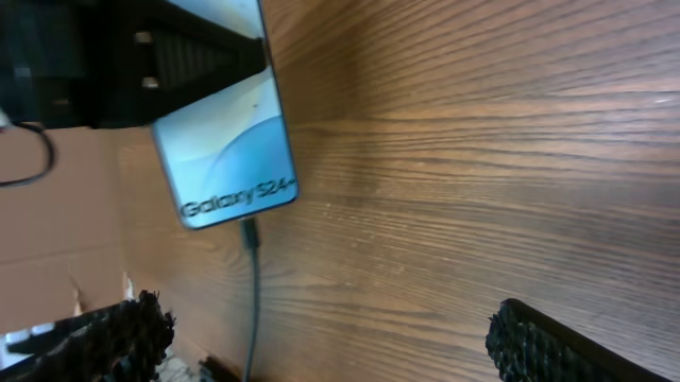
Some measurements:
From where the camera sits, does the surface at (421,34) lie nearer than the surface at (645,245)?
No.
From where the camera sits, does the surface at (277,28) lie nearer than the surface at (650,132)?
No.
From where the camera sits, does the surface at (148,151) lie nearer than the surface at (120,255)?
Yes.
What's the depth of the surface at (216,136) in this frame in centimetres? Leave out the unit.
20.2
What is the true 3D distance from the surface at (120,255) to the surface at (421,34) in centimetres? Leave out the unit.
87.0
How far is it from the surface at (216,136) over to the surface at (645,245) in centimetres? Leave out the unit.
24.7
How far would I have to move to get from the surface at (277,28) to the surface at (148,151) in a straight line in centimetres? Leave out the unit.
45.3
